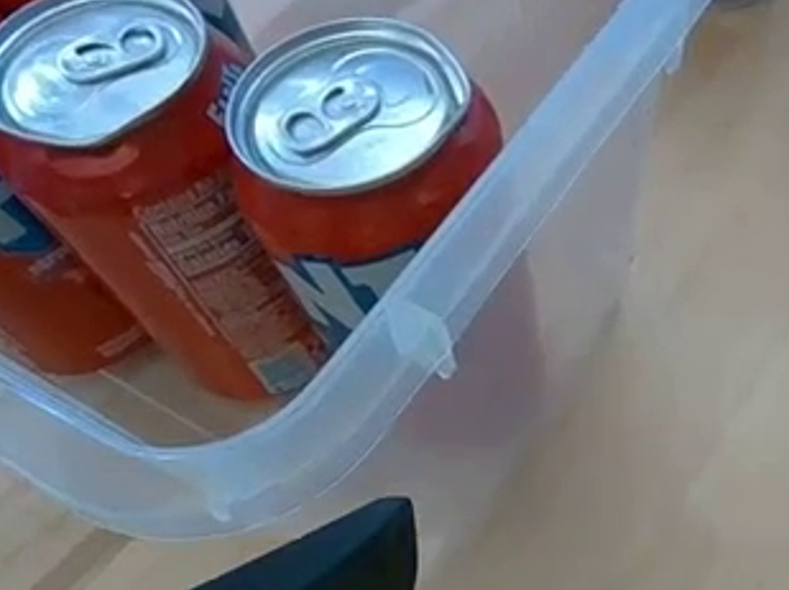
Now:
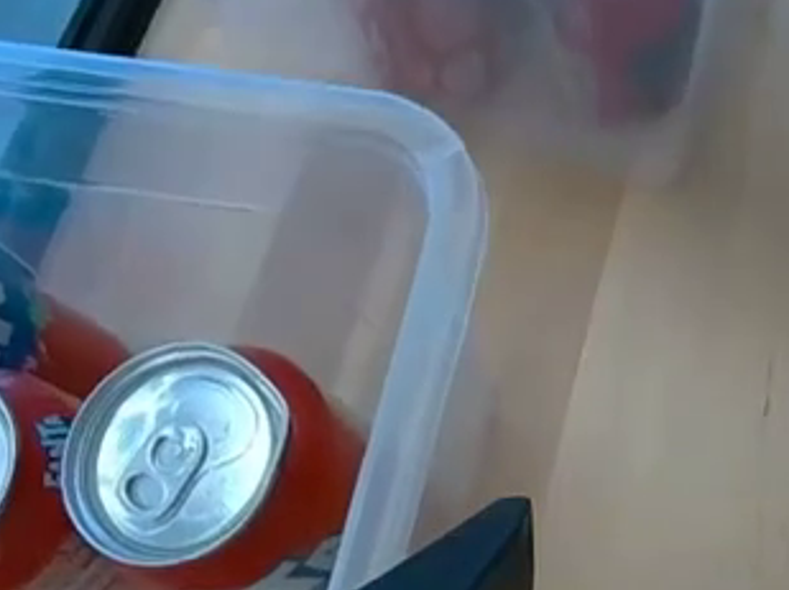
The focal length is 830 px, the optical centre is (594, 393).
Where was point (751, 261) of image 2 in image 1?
[660, 163]
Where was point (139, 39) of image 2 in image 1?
out of view
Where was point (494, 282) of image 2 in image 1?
hidden
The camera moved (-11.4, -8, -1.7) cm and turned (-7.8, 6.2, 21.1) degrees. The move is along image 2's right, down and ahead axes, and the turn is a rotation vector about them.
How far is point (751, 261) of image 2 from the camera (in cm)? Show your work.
In image 1: (660, 163)
Lens distortion: small
With the camera's turn undone = (660, 163) rotated by (7.8, -6.2, -21.1) degrees = (460, 45)
Parallax in x = 460 - 751 = -291 px
Pixels from centre = 460 - 594 = -134 px
Depth = (focal length * move right - pixels from centre * move ahead) / parallax = (830 * (-11.4) - (-134) * (-1.7)) / (-291) = (-9462 - 227.8) / (-291) = -9689.8 / (-291) = 33.3 cm
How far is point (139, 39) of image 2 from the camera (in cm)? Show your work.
In image 1: out of view, so can't triangulate
Estimated depth: about 38.1 cm
